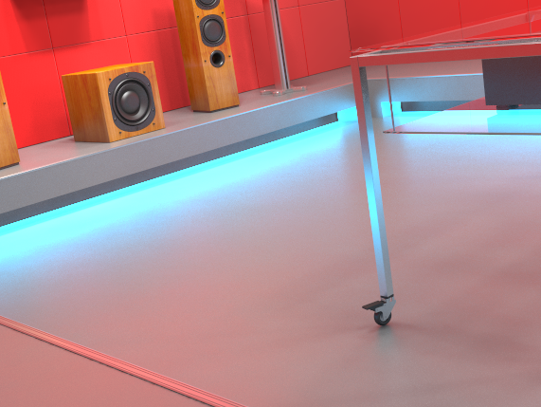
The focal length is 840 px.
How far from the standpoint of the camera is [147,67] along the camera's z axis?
4404mm

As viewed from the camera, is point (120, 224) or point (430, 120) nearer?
point (430, 120)

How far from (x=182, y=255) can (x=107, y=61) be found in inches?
90.0

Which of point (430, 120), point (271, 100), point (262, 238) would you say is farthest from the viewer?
point (271, 100)

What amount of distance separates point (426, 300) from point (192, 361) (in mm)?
644

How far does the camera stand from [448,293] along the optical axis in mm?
2265

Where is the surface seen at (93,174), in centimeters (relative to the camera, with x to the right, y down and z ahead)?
(-85, -14, 402)

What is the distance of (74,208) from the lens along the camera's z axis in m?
4.07

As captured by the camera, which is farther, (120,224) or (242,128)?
(242,128)

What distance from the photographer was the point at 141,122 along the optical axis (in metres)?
4.40

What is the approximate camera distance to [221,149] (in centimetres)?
482

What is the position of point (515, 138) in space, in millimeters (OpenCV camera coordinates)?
(1191, -313, 4084)

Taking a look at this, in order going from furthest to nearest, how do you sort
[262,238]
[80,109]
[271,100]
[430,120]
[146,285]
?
[271,100] → [80,109] → [262,238] → [146,285] → [430,120]

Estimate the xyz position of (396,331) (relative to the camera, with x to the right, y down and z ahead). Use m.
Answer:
(0.31, 0.31, 2.07)

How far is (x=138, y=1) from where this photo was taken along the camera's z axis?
5.06m

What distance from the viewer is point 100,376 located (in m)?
1.46

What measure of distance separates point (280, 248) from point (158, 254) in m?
0.47

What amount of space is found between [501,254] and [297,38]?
378 centimetres

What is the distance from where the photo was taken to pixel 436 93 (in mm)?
4987

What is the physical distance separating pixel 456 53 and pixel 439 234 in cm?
111

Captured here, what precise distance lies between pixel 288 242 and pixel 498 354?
3.92ft

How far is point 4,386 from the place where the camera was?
1.48m

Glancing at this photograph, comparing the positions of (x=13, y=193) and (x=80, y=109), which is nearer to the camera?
(x=13, y=193)
